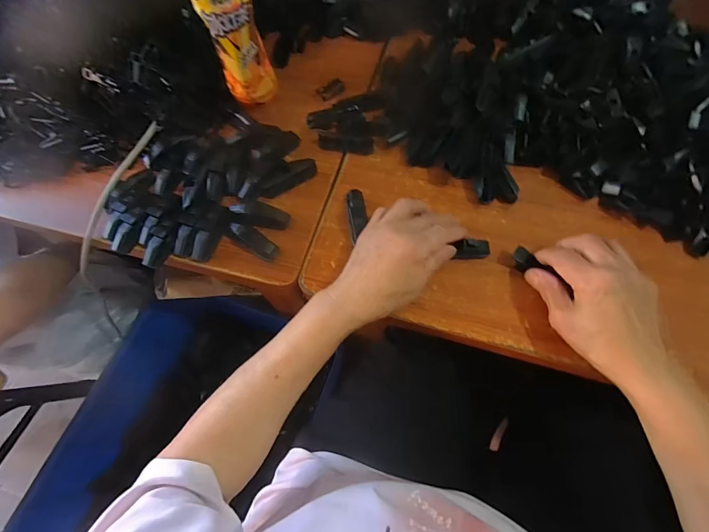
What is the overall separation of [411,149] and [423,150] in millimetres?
15

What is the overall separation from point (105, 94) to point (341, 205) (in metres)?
0.358

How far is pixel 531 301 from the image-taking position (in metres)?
0.368

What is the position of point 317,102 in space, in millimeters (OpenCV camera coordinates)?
(-54, -236, 509)

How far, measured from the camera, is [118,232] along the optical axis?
0.414 meters

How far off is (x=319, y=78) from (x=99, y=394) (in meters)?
0.700

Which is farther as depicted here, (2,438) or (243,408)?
(2,438)

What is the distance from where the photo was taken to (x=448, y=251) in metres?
0.364

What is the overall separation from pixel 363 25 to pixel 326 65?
0.305 feet

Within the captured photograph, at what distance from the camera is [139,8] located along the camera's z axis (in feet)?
1.557

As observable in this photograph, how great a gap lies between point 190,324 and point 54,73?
1.655 feet

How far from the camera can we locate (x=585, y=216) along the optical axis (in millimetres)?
407

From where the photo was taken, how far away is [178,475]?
0.271 meters

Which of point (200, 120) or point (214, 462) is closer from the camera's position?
point (214, 462)

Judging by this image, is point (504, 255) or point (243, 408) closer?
point (243, 408)

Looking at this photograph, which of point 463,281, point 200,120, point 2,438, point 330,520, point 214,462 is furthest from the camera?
point 2,438

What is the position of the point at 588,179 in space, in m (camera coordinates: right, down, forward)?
(0.270, -0.099, 0.407)

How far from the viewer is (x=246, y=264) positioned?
0.403 meters

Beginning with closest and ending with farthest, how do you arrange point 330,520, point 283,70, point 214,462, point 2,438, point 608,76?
1. point 330,520
2. point 214,462
3. point 608,76
4. point 283,70
5. point 2,438

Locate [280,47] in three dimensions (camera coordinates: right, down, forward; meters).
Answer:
(-0.119, -0.351, 0.567)

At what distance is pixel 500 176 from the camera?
0.424m

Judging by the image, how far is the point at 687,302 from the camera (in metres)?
0.366

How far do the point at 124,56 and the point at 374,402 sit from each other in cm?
56.2
